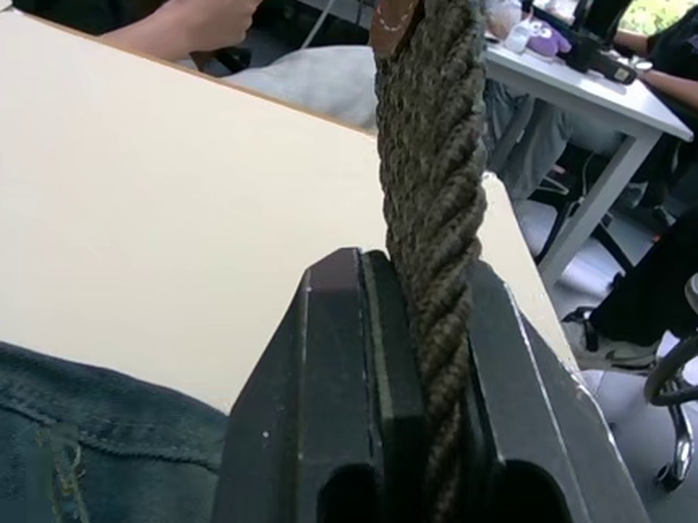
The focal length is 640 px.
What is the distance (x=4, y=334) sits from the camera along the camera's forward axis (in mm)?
243

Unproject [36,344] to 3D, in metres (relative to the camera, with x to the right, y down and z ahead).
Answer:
(-0.119, 0.031, 0.245)

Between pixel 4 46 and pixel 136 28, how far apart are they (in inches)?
9.38

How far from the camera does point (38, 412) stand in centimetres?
21.5

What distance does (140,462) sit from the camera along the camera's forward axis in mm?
210

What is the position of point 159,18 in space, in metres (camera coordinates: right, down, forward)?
(-0.203, -0.259, 0.671)

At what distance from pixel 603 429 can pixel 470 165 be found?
29mm

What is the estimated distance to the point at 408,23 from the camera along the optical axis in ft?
0.259

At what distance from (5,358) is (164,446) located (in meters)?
0.066

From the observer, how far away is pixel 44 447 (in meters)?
0.207

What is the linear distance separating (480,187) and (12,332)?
0.230m

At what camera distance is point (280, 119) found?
502 millimetres

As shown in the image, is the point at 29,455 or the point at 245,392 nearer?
the point at 245,392

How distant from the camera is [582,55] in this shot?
4.471 ft

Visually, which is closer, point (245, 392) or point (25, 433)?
point (245, 392)

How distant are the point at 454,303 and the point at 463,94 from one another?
0.074 feet

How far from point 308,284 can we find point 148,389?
0.573ft

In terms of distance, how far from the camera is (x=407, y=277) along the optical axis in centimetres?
7.3

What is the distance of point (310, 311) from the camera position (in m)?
0.072

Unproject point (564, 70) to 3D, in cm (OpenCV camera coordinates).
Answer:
(46.0, -41.1, 134.3)
